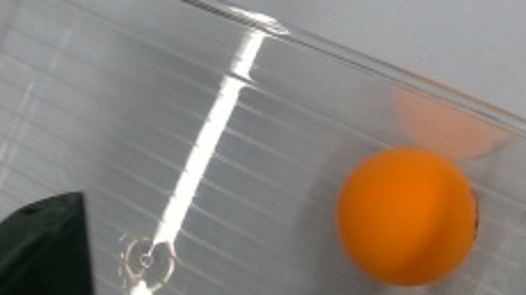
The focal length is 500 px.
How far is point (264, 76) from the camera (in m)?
0.186
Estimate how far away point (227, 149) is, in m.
0.187
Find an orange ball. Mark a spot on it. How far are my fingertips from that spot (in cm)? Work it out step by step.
Where the fingertips would meet: at (312, 216), depth ≈ 11.4 cm
Orange ball: at (408, 216), depth ≈ 13.1 cm
Forward = object depth - fingertip depth = 13.1 - 11.4 = 1.7 cm
Right of the fingertips ≈ 2.7 cm
Down from the fingertips ≈ 0.1 cm
Distance = √(forward² + right² + down²) = √(1.7² + 2.7² + 0.1²) = 3.2 cm
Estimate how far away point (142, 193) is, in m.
0.194
